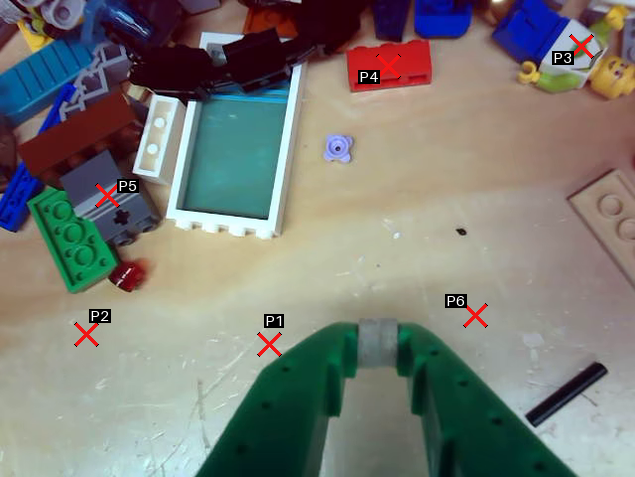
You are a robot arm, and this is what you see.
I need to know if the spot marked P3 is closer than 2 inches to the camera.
No.
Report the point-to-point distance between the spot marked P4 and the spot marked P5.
5.0 inches.
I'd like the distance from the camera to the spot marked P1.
5.4 inches.
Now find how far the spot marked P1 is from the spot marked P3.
6.7 inches.
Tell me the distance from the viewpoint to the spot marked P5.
5.4 inches.
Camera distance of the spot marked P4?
5.7 inches.
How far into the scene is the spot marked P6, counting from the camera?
5.2 inches.
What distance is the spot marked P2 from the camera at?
5.7 inches.
